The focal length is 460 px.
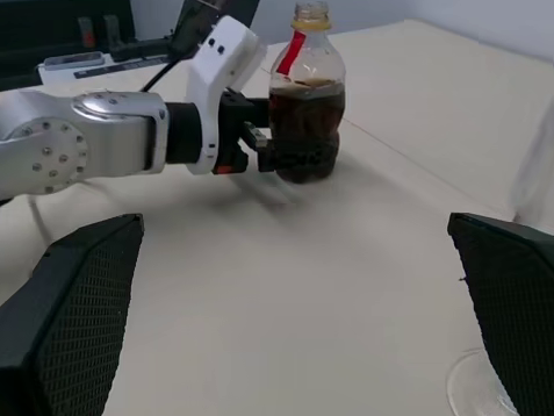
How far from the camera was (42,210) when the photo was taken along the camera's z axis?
1.240ft

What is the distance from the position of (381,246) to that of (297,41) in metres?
0.171

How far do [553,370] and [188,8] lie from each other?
110.5 cm

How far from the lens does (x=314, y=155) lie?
38.8 cm

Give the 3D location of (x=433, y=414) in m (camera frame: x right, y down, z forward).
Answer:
(0.081, 0.106, 0.247)

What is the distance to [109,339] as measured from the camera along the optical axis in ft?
0.264

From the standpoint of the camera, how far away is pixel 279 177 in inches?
16.66

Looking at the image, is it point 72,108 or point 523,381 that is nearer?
point 523,381

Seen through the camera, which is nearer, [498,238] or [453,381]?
[498,238]

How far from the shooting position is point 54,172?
0.287m

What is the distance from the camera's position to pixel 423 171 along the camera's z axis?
43.4 cm

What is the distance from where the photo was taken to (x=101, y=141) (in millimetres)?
296

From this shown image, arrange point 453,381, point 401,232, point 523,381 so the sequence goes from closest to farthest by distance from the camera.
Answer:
point 523,381, point 453,381, point 401,232

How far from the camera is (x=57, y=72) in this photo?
39.46 inches

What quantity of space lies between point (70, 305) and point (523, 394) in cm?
7.4

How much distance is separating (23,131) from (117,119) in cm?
5.8

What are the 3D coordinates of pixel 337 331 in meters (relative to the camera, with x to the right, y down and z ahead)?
(0.037, 0.075, 0.287)

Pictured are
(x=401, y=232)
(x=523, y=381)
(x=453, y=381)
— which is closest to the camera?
(x=523, y=381)

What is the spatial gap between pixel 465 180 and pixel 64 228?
1.135 ft

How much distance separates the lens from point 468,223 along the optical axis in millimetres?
98

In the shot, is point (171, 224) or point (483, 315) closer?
point (483, 315)

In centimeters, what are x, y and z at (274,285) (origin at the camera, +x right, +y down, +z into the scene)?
(-0.2, 5.2, 31.8)

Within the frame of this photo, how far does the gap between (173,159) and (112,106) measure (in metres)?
0.062
